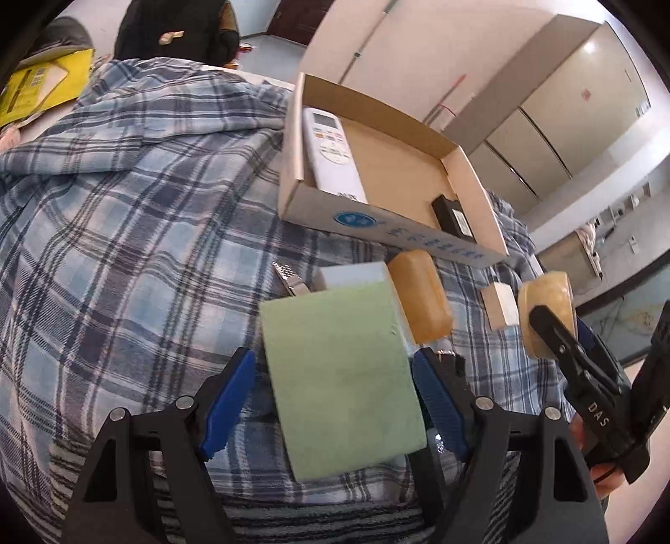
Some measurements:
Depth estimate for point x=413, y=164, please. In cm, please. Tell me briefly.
Estimated at 28.7cm.

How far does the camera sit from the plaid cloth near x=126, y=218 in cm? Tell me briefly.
I'd say 11.8cm.

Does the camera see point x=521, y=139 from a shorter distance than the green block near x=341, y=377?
no

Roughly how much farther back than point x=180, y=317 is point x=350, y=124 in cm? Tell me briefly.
Something like 14.8cm.

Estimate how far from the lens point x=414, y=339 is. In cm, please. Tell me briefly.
It's roughly 14.9cm from the lens.

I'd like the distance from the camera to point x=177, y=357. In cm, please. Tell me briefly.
Depth: 10.5cm.

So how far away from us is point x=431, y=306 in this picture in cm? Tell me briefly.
About 14.6cm from the camera.

